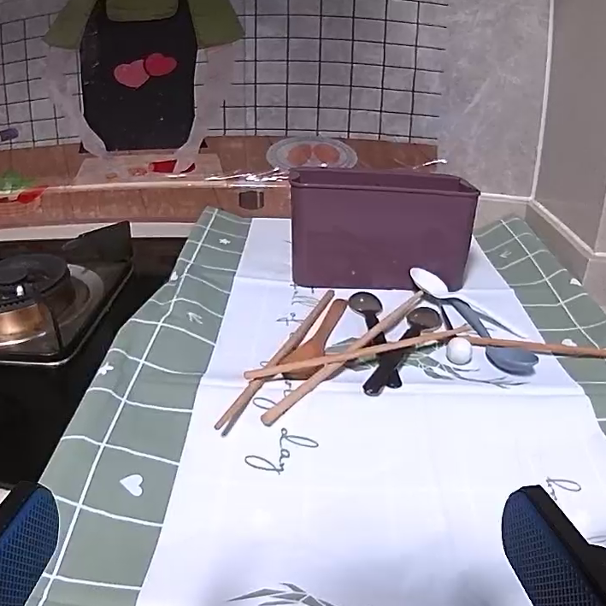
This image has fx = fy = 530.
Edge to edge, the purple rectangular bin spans 17.9 cm.
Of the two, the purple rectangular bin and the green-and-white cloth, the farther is the purple rectangular bin.
